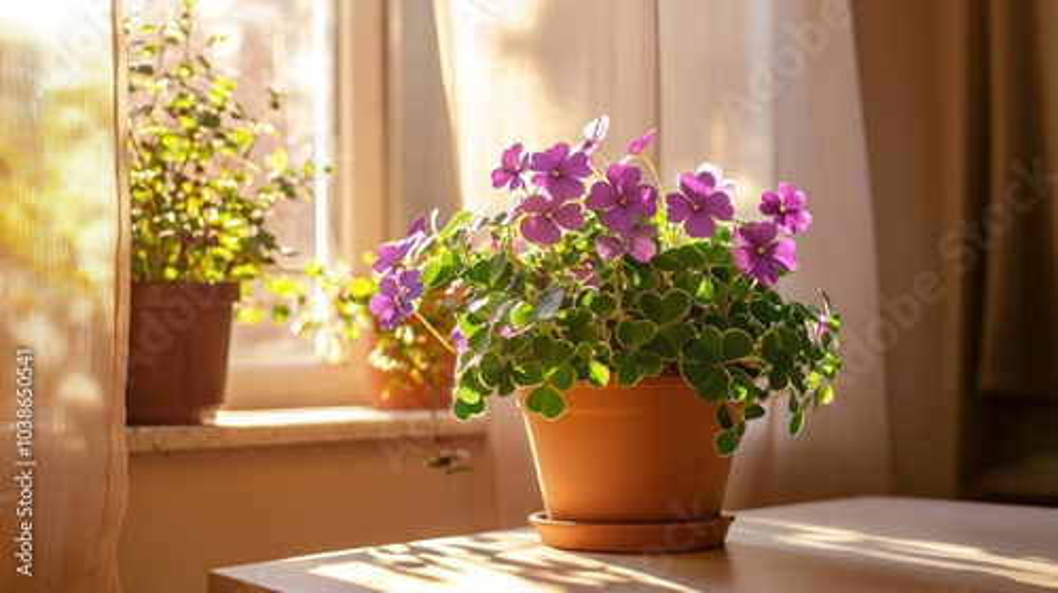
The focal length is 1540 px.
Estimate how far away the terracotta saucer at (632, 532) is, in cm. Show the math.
Edge pixels: (536, 532), (727, 533)
Real size ≈ 17.2 cm
Size in the image = √((727 - 536)² + (533 - 532)²) = 191 px
Depth = focal length × real size / size in the image = 1540 × 17.2 / 191 = 138.7 cm
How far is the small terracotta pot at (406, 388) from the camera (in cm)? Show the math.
Edge pixels: (366, 369), (453, 369)
Real size ≈ 12.7 cm
Size in the image = 453 - 366 = 87 px
Depth = focal length × real size / size in the image = 1540 × 12.7 / 87 = 224.8 cm
